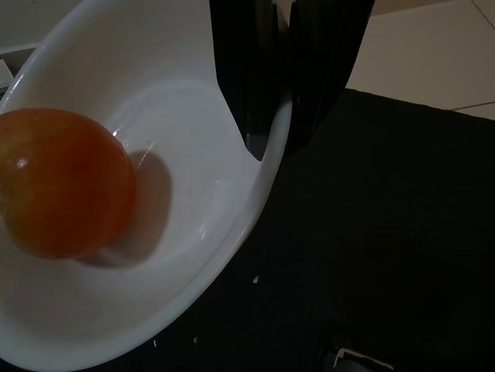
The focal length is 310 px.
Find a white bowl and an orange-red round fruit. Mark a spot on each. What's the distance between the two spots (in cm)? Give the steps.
White bowl: pixel (128, 63), depth ~ 16.7 cm
Orange-red round fruit: pixel (67, 178), depth ~ 11.8 cm
Difference in the image plane ~ 6.5 cm
Depth difference = 16.7 - 11.8 = 4.9 cm
Straight-line distance = sqrt(difference in the image plane**2 + depth difference**2) = sqrt(6.5**2 + 4.9**2) = 8.1 cm
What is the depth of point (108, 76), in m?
0.17
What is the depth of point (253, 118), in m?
0.08
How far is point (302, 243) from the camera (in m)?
0.38
